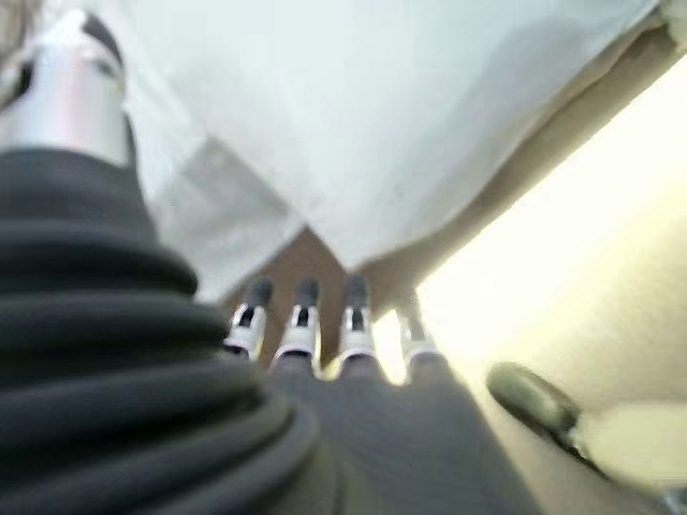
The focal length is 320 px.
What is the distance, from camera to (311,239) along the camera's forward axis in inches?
15.94

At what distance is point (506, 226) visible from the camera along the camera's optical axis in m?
0.447

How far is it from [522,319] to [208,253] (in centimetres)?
42.7

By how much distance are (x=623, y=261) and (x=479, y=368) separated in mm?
220

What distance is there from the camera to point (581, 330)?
0.395m

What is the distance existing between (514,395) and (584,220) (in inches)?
9.64

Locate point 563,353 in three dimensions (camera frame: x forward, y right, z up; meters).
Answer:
(0.399, 0.308, -0.115)

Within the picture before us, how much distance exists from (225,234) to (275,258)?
0.071 m

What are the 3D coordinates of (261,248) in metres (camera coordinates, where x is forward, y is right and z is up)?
(0.437, -0.074, 0.018)

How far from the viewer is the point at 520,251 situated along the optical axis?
0.440m

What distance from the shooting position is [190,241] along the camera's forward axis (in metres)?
0.409

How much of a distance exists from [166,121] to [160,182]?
0.064 m

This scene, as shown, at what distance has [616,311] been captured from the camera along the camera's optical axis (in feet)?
1.260

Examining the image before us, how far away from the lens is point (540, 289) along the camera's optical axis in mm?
426

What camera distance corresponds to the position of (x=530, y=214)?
0.437 m

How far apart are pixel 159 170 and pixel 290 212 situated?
160 millimetres

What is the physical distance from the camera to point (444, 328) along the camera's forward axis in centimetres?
46.7

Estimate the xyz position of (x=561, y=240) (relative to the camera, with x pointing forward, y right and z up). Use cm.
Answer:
(42.4, 32.6, 2.8)
